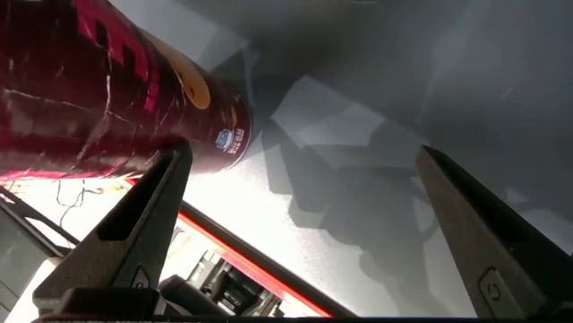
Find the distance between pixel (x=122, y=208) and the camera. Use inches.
3.4 in

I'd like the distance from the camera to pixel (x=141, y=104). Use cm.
10.2 cm

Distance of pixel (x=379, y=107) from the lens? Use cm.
19.1 cm

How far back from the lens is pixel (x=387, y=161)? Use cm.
18.9 cm

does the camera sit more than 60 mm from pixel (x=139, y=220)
Yes

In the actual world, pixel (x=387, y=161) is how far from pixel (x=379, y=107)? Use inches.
1.4 in

